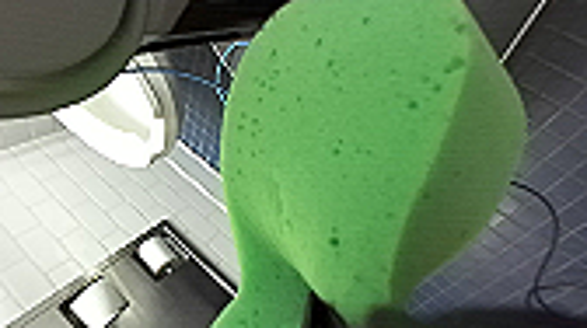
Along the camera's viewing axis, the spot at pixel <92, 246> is 1000mm out.
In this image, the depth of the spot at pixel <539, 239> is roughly 676mm.
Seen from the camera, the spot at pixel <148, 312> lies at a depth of 921mm.
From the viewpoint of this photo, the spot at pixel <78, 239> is 1000mm away.
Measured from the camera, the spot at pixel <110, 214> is 1086mm away.
